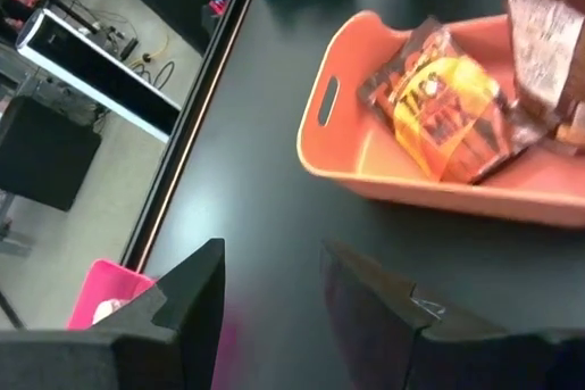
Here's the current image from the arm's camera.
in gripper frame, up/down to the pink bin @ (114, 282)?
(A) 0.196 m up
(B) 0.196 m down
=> B
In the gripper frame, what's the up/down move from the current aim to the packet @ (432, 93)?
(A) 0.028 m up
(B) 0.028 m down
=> A
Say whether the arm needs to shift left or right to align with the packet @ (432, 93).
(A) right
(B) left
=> A
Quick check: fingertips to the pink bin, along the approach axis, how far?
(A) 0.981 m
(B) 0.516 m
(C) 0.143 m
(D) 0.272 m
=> D
